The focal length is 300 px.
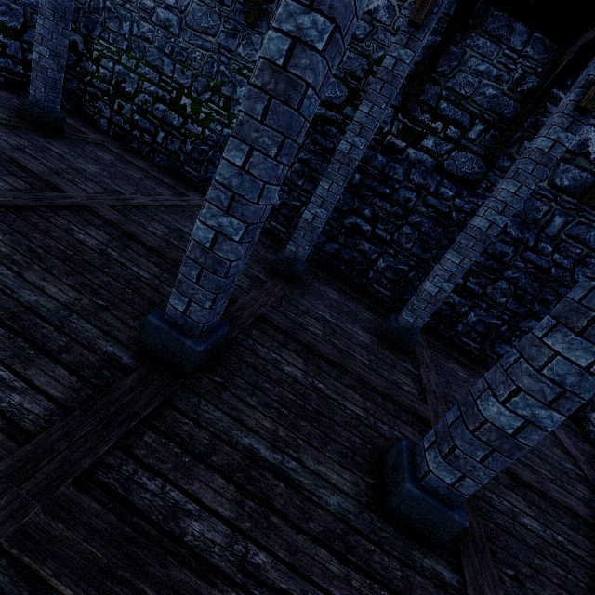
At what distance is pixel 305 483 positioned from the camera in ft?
7.55

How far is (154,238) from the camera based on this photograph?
14.6ft

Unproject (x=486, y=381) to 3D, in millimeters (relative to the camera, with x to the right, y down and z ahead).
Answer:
(1396, 621, 2195)

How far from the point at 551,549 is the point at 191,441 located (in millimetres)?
3726

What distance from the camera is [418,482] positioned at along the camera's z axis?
2.33m

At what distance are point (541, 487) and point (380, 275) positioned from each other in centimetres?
458

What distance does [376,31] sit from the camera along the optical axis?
20.6 ft

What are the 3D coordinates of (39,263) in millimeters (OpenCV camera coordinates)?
(-2537, -334, 2926)

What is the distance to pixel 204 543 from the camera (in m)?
1.69

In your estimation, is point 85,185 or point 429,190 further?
point 429,190

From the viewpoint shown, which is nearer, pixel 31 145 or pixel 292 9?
pixel 292 9

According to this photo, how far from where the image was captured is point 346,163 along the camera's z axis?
189 inches

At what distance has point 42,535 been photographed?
140 cm

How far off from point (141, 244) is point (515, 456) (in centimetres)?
464

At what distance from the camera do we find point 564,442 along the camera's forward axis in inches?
214

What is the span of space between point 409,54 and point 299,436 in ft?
16.9

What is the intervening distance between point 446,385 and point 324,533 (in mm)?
3880

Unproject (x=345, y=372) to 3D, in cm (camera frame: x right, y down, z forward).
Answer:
(63, 99, 393)

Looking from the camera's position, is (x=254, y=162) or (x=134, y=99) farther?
(x=134, y=99)

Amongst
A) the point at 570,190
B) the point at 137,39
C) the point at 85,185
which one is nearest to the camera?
the point at 85,185

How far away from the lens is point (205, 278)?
2275 millimetres

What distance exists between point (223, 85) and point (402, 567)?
30.5ft

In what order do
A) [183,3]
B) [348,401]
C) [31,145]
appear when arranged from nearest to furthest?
[348,401] → [31,145] → [183,3]
